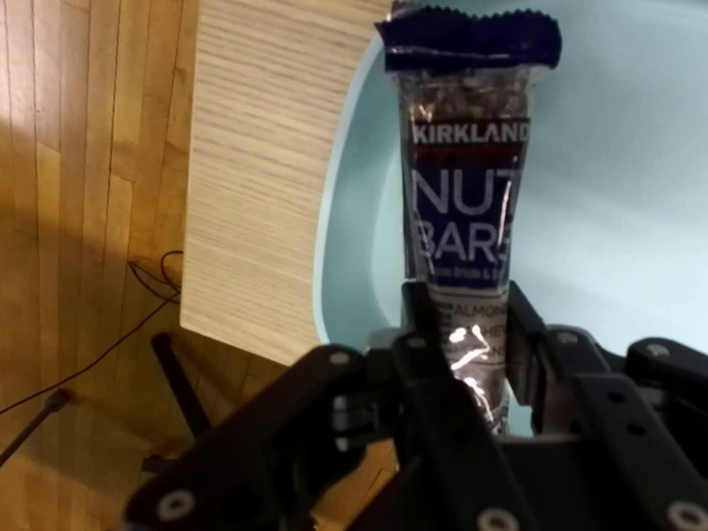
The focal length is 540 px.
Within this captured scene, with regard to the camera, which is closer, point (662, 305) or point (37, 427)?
point (662, 305)

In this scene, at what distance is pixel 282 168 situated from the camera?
208 mm

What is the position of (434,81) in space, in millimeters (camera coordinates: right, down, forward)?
(20, -45, 132)

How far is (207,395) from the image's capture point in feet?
4.63

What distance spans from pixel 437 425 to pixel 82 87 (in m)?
1.18

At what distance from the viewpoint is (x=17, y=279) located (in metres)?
1.39

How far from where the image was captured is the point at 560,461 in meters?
0.09

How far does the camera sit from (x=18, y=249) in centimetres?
133.8

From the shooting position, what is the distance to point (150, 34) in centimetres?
97.1

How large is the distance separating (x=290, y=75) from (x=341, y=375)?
0.12 m

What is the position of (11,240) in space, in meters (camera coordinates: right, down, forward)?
(-0.834, -0.060, 1.331)

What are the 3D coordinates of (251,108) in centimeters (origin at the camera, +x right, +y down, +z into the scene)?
(-3.7, -5.8, 19.9)

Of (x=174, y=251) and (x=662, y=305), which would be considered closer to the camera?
(x=662, y=305)

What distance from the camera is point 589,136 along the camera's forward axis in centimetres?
17.0

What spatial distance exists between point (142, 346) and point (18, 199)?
0.45m

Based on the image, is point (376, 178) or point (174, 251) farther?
point (174, 251)

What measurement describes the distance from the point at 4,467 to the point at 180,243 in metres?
1.32

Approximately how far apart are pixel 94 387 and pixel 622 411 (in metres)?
1.66

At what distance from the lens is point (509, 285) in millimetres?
157

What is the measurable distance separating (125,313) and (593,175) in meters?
1.34

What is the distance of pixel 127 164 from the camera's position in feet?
3.67

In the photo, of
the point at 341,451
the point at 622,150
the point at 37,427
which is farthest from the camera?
the point at 37,427

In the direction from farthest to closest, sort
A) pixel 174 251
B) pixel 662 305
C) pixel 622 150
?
pixel 174 251 → pixel 662 305 → pixel 622 150
